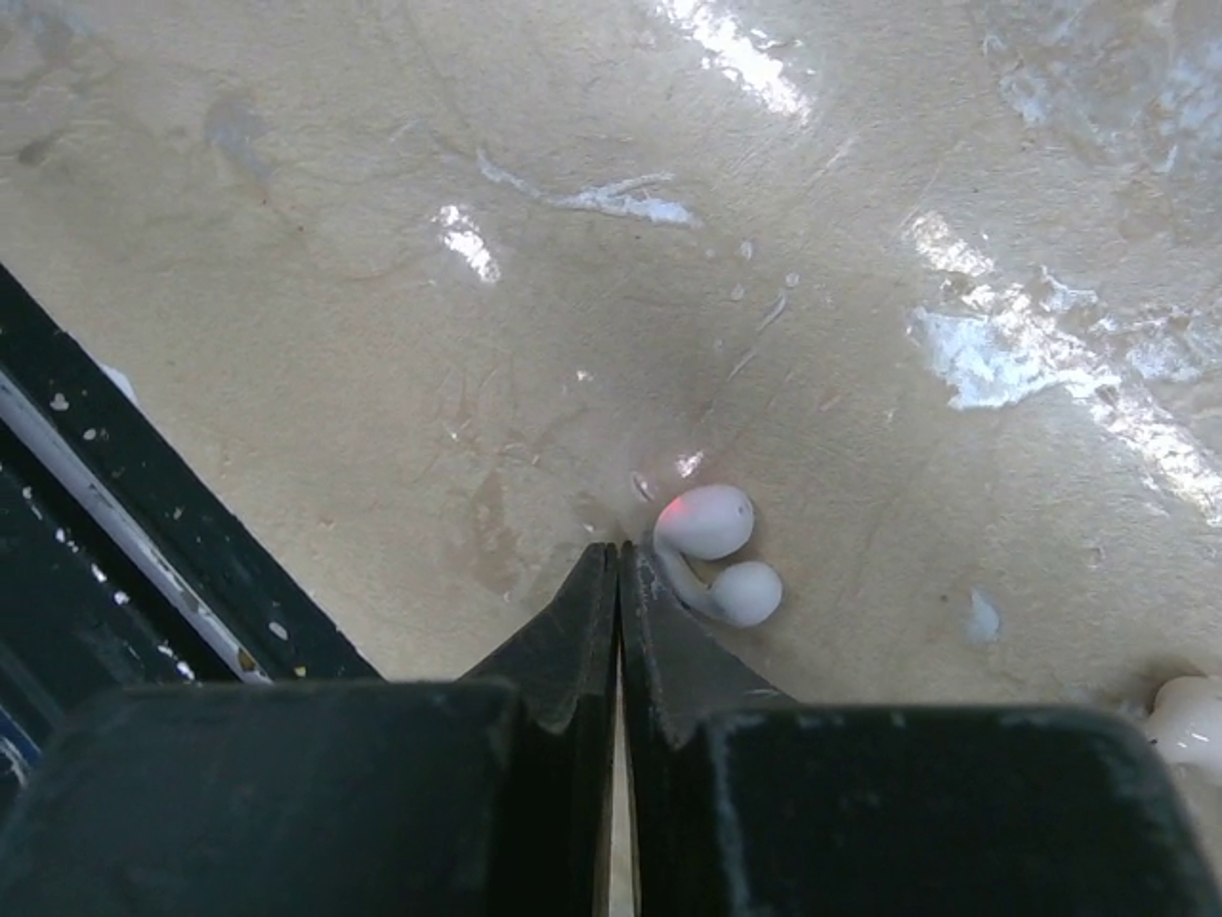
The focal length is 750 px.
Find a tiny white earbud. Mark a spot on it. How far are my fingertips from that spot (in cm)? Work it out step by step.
Where the fingertips would meet: pixel (619, 560), depth ≈ 14.9 cm
Tiny white earbud: pixel (1186, 721), depth ≈ 12.1 cm
Ahead = object depth - fingertip depth = 12.1 - 14.9 = -2.8 cm
Right of the fingertips ≈ 9.3 cm
Down from the fingertips ≈ 2.3 cm
Distance = √(ahead² + right² + down²) = √((-2.8)² + 9.3² + 2.3²) = 10.0 cm
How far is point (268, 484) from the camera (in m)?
0.177
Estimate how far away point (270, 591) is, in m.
0.187
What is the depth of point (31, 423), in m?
0.197
